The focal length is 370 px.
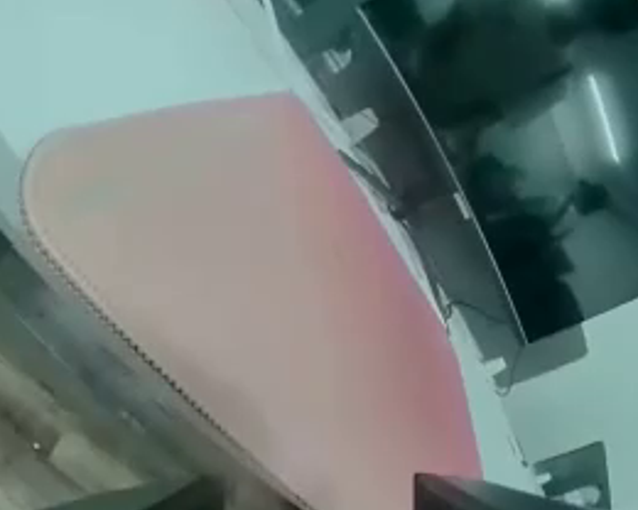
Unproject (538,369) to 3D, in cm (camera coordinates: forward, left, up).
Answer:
(80.5, -54.1, -27.2)

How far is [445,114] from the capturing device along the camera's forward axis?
0.489 meters

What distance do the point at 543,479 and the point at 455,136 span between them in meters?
1.197

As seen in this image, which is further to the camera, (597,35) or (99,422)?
(99,422)

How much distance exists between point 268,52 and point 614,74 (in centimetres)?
46.6

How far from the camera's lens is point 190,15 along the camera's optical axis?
278mm

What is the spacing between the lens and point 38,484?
1.831ft

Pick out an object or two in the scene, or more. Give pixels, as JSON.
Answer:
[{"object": "mat", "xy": [258, 290]}]

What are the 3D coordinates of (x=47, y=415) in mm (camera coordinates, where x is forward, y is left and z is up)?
(651, 585, -329)

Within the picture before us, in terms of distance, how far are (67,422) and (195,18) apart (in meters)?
0.821

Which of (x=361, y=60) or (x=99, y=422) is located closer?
(x=361, y=60)

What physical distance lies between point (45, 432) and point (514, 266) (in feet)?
3.172

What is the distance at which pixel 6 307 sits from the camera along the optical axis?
0.686 metres

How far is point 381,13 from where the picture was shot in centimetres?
44.4

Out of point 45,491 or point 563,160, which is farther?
point 45,491

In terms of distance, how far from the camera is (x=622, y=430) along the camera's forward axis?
120.4 cm

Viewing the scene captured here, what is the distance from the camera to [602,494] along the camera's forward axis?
39.58 inches

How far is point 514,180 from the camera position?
20.11 inches
